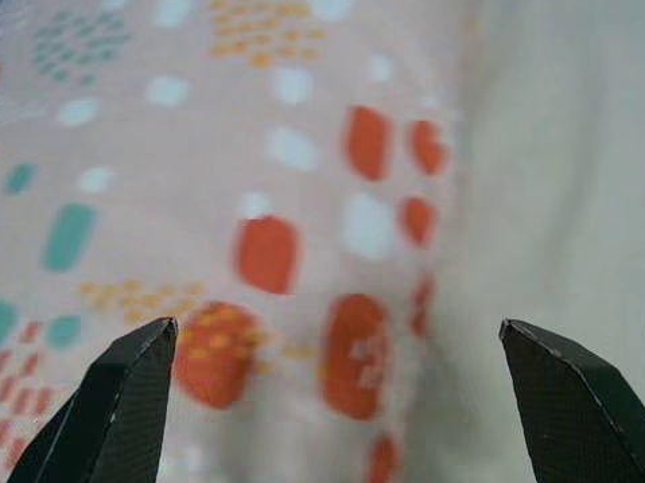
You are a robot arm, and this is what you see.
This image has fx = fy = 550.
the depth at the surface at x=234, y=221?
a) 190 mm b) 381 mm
a
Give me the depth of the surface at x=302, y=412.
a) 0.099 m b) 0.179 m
b
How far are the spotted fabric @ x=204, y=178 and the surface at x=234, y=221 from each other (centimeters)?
2.0 cm
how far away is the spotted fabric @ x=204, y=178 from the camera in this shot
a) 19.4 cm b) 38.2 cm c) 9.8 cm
a
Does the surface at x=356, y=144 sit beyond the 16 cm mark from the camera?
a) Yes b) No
a
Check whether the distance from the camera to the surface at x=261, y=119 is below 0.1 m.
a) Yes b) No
b
